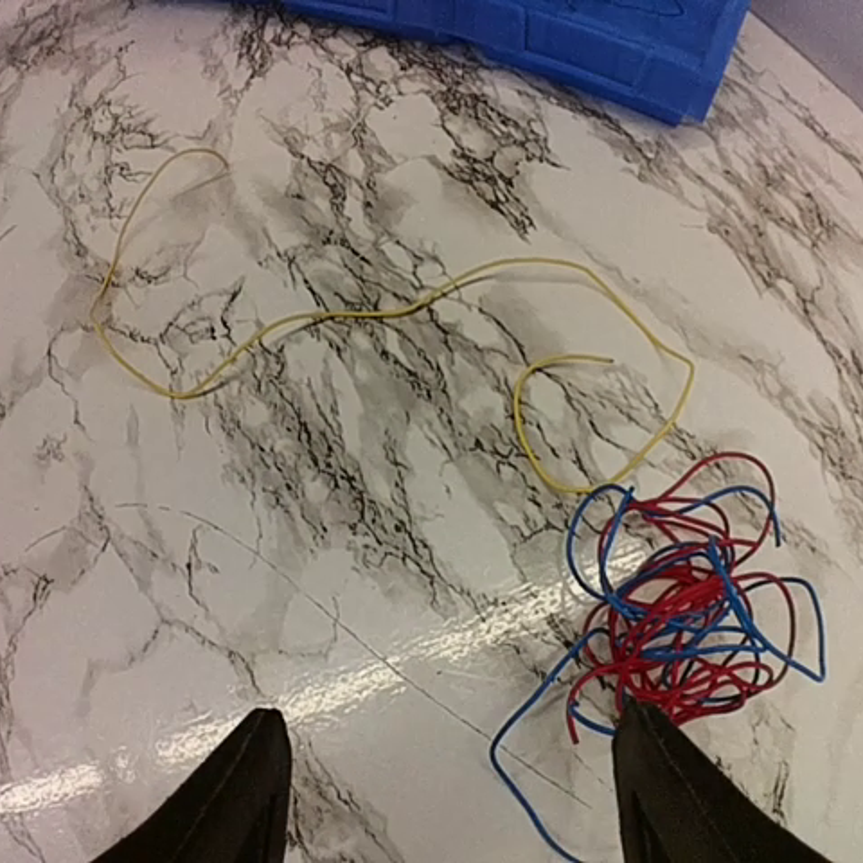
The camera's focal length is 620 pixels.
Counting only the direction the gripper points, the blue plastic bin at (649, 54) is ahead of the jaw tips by 0.267 metres.
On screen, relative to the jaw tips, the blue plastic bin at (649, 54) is higher.
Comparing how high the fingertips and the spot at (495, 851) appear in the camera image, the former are higher.
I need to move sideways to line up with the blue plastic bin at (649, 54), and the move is 0.105 metres right.
